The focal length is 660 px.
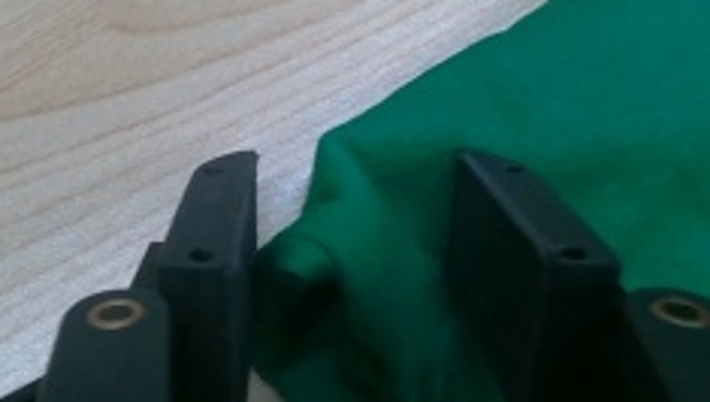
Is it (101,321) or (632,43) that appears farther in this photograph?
(632,43)

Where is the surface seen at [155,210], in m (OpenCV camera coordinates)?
(-0.035, 0.002, 0.111)

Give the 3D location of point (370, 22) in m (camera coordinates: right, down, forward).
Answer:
(0.003, -0.035, 0.127)

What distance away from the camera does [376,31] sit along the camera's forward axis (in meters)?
0.13

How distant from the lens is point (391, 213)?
0.10 metres

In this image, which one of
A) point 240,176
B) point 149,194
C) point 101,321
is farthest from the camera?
point 149,194

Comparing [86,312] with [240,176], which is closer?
[86,312]

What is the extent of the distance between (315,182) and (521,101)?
35 mm

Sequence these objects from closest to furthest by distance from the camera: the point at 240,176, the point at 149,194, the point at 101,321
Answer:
the point at 101,321 → the point at 240,176 → the point at 149,194

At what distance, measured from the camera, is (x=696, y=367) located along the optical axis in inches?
2.48

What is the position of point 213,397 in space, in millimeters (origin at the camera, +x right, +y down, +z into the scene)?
(-15, 21, 70)

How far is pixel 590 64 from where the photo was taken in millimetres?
111

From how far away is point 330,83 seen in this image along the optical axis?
122mm

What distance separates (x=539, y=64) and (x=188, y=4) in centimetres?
6.5

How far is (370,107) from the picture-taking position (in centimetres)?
12.2

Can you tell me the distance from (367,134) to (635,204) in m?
0.04

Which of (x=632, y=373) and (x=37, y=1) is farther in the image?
(x=37, y=1)

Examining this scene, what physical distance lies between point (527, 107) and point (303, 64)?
4.1 centimetres

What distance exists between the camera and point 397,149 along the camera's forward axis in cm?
10.0

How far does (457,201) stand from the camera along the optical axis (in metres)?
0.10

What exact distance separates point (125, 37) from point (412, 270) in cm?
6.9

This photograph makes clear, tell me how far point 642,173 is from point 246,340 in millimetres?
67

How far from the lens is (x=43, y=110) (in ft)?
0.37
